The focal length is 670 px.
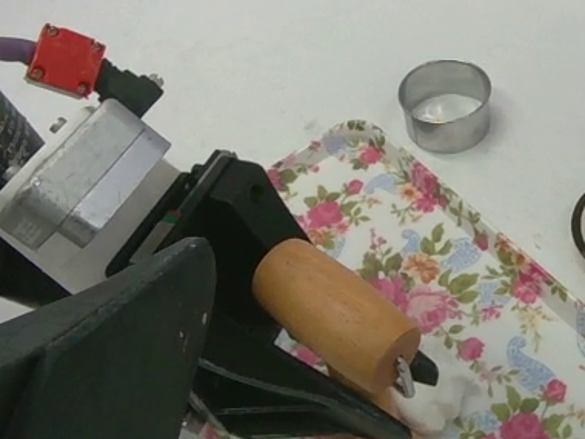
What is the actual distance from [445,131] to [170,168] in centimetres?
26.6

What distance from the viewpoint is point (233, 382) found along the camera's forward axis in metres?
0.28

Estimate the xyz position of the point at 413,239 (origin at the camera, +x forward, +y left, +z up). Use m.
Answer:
(0.456, -0.084, -0.014)

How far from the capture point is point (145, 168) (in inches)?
8.37

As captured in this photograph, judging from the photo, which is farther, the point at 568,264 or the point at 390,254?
the point at 390,254

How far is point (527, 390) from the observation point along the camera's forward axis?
1.223ft

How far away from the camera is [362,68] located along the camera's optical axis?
0.58m

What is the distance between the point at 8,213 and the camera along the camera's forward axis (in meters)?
0.21

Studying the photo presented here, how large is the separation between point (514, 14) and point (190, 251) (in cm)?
51.4

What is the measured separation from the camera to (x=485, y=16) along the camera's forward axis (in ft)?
1.90

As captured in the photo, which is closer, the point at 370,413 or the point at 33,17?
the point at 370,413

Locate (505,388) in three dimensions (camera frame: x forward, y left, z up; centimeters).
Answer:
(37.7, -12.3, -9.8)

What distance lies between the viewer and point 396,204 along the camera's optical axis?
0.48 metres

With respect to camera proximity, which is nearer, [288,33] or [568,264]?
[568,264]

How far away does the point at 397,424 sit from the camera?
0.27 meters

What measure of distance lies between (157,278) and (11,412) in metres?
0.04

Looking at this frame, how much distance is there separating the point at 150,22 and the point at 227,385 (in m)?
0.51

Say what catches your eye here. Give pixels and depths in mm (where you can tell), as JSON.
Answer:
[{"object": "silver metal ring", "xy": [445, 103]}, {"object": "floral tray", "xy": [450, 267], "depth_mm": 434}, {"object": "brown wooden roller", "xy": [334, 313], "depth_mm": 232}]
